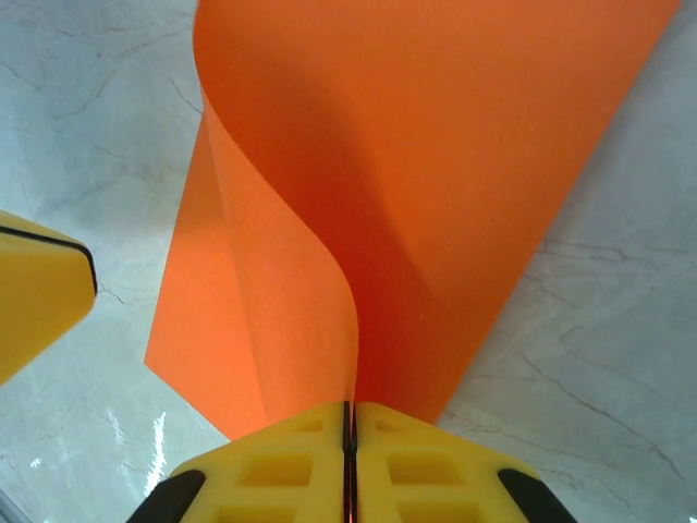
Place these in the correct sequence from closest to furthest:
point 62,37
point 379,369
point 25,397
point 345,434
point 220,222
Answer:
1. point 345,434
2. point 379,369
3. point 220,222
4. point 62,37
5. point 25,397

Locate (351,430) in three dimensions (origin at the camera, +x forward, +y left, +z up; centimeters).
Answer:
(8.0, -0.1, -3.1)

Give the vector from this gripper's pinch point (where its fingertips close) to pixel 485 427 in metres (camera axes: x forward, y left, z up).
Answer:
(0.002, -0.030, -0.001)

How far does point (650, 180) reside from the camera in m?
0.072

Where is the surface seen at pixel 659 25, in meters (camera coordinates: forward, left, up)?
(0.068, -0.051, 0.038)

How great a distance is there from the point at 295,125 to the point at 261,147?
0.012 m

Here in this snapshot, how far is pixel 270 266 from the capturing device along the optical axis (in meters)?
0.113

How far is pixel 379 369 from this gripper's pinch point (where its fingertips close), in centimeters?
1.5

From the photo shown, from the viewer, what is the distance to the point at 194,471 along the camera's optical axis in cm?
6.3

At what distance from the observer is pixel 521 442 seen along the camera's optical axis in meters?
0.091

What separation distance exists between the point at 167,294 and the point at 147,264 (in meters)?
0.013

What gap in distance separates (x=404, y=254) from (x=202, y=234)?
2.54 inches

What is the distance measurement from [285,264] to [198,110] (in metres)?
0.051

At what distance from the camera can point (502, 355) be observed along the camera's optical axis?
90mm

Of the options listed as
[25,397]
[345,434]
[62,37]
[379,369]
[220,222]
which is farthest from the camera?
[25,397]

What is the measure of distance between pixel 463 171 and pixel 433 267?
2.1cm

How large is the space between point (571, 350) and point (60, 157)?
17.5 centimetres

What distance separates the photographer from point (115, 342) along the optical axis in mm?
159

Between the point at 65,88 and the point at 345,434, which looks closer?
the point at 345,434

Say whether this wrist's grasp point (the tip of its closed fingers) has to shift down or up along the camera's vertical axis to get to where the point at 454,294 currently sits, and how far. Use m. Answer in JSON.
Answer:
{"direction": "up", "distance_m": 0.028}

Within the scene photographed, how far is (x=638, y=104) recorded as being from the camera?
0.234 feet

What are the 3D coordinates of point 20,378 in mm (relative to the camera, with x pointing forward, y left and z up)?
(204, 156, -56)

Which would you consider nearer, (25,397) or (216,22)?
(216,22)

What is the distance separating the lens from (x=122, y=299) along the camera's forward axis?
152 mm

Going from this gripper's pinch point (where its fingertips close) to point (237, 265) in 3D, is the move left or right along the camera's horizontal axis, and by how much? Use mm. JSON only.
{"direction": "left", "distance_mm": 31}

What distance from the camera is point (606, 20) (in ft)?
0.234
